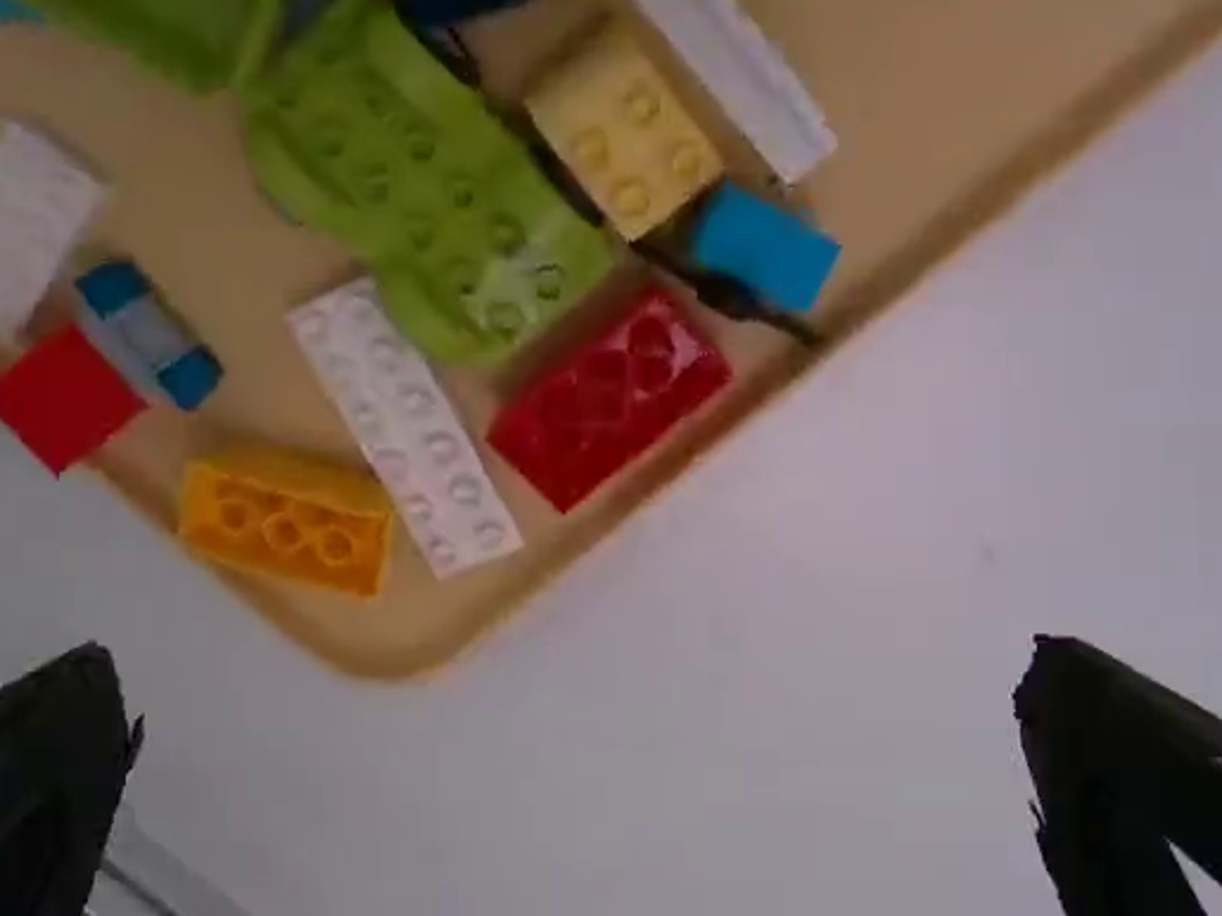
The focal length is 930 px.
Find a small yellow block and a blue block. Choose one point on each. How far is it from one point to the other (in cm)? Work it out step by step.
Small yellow block: pixel (608, 110), depth ~ 23.2 cm
Blue block: pixel (750, 240), depth ~ 22.5 cm
Offset in the image plane ~ 4.8 cm
Depth offset = 23.2 - 22.5 = 0.7 cm
Distance = sqrt(offset in the image plane**2 + depth offset**2) = sqrt(4.8**2 + 0.7**2) = 4.9 cm
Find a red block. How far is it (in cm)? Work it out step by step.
Location: (629, 385)
Edges: (522, 470), (699, 330)
Size in pixels = sqrt((699 - 522)**2 + (470 - 330)**2) = 226 px
Physical size ~ 6.4 cm
Distance from the camera = focal length * physical size / size in pixels = 930 * 6.4 / 226 = 26.3 cm
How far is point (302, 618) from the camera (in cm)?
31.2
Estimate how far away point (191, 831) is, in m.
0.360
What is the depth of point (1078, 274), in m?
0.255
